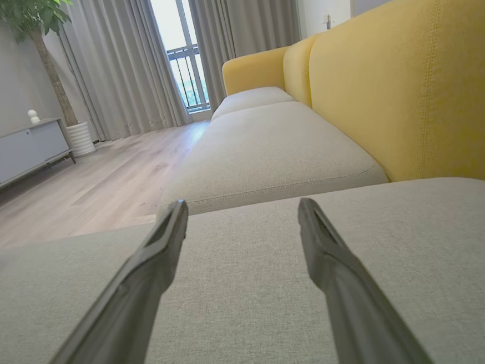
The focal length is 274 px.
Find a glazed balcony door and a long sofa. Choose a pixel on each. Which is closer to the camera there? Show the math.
Glazed balcony door: at (183, 69), depth ≈ 366.3 cm
Long sofa: at (272, 147), depth ≈ 76.5 cm
Compare the depths: 76.5 < 366.3
Answer: long sofa
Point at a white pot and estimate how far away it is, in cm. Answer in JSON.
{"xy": [81, 137], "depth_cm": 309.5}
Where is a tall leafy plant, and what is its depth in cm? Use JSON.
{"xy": [25, 3], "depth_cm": 257.2}
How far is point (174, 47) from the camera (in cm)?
355.9
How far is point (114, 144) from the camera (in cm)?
349.2
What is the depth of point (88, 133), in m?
3.189
